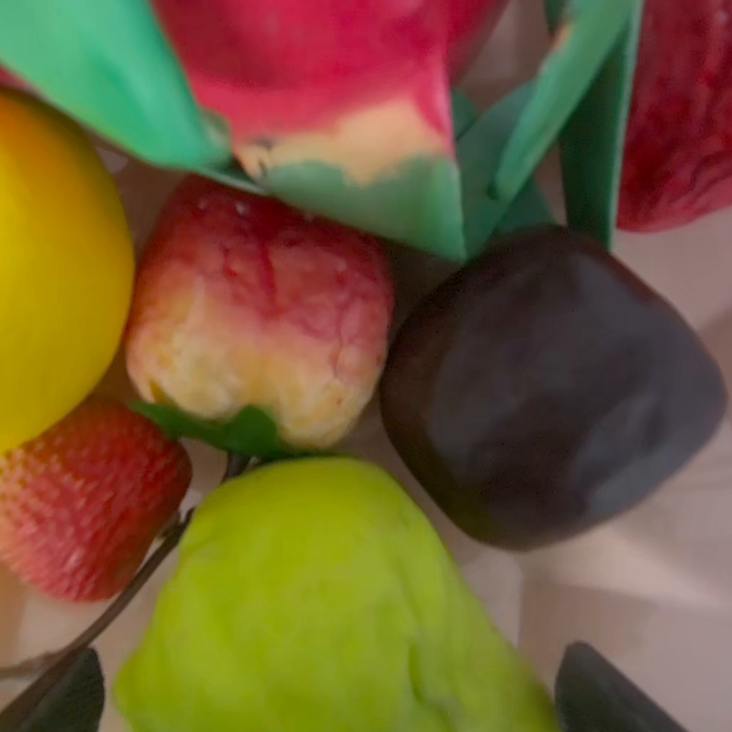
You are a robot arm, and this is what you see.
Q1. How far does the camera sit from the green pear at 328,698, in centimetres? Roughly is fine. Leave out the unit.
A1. 8

